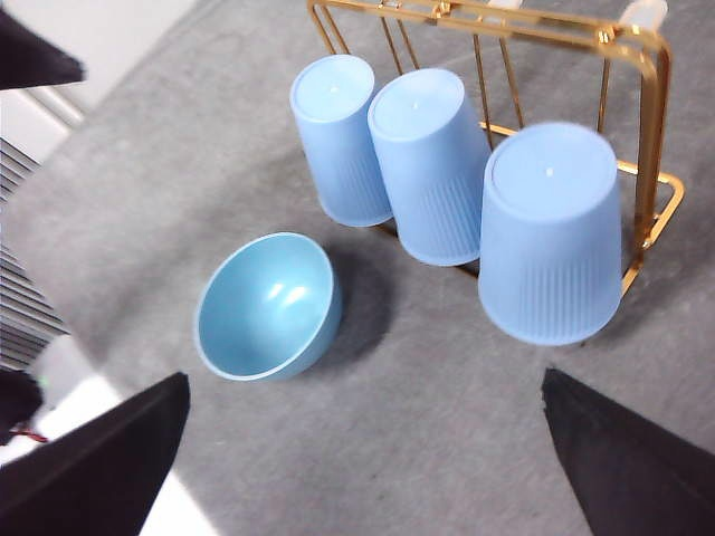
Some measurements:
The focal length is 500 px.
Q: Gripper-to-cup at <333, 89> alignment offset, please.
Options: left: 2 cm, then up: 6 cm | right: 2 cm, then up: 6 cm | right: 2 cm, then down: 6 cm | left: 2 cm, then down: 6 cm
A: left: 2 cm, then up: 6 cm
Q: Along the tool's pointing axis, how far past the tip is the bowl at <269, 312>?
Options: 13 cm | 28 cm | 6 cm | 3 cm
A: 28 cm
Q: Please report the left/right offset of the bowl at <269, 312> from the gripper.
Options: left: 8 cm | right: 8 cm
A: left: 8 cm
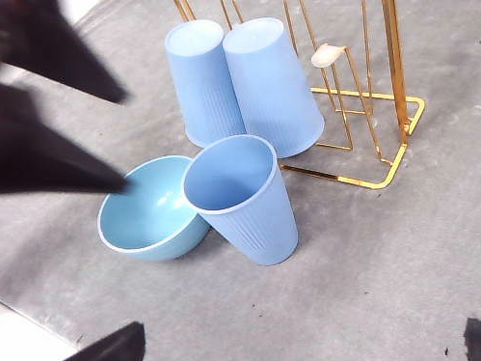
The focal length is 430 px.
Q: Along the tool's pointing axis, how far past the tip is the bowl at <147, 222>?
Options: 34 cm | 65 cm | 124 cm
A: 34 cm
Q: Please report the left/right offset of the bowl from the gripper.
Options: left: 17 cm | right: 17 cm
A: left: 17 cm
